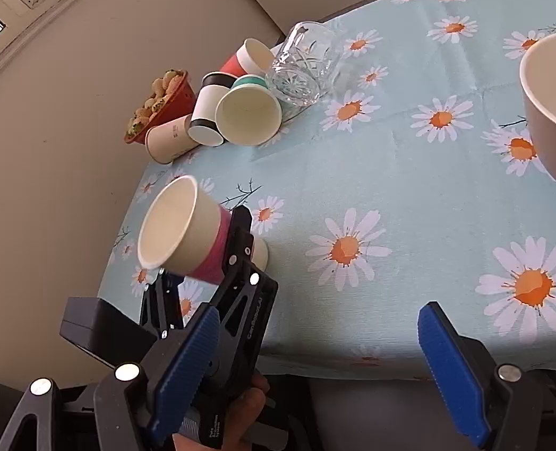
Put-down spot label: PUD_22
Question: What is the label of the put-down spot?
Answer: PUD_22

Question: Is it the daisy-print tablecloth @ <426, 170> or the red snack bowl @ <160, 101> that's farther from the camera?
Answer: The red snack bowl

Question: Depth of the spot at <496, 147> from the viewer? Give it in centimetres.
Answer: 18.7 cm

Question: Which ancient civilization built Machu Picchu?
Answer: The Inca

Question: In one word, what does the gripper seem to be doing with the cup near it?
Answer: Grasping

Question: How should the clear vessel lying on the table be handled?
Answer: Gently, since it may break

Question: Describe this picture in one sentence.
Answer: A black gripper reaches toward a cup on a table with a blue flowered covering, with more cups, a clear glass vessel and a red bowl of snacks near the wall.

